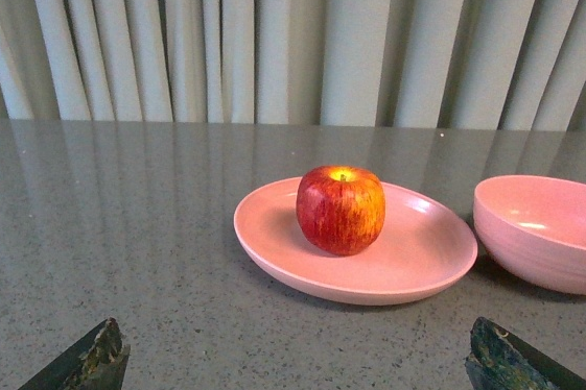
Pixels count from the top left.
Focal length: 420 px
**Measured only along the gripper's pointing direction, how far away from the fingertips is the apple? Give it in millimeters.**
Around 200mm

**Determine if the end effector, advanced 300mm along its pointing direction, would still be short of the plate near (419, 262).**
No

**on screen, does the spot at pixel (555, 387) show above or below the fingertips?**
Below

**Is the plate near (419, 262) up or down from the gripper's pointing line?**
Down

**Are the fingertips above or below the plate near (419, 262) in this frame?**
Below

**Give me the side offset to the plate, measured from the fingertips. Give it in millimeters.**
Right: 126mm

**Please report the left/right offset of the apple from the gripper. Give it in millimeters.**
Right: 58mm

